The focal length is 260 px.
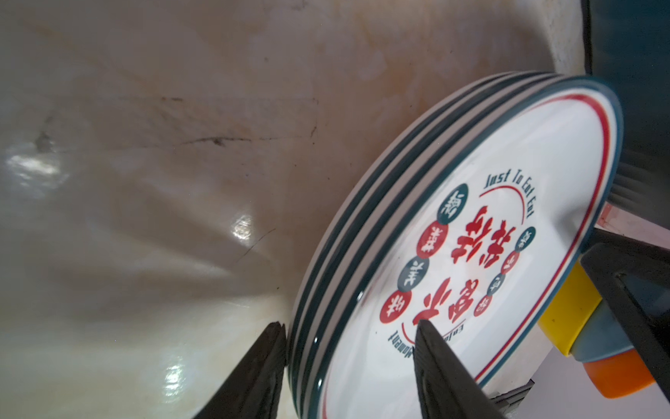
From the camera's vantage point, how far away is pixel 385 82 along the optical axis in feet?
0.309

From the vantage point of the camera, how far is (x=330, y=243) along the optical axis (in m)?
0.078

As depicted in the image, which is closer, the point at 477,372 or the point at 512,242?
the point at 512,242

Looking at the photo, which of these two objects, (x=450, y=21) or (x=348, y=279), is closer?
(x=348, y=279)

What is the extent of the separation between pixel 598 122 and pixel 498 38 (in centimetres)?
5.7

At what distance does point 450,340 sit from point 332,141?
5.69 inches

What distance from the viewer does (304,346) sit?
8.1 cm

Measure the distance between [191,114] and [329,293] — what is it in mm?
60

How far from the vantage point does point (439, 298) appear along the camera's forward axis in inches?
5.43

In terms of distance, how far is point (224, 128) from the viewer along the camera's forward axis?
7.7 centimetres

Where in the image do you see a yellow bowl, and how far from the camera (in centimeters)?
(566, 306), 23.5 centimeters

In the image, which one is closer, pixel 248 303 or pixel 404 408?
pixel 248 303

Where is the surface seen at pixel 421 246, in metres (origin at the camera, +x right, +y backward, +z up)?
(0.036, -0.105, -0.014)

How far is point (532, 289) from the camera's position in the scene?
18.0cm

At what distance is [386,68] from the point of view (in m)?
0.092

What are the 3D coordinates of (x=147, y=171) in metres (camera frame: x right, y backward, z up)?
(-0.051, -0.073, 0.010)

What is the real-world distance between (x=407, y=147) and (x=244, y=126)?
0.050 m

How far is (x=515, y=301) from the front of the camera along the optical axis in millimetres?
182
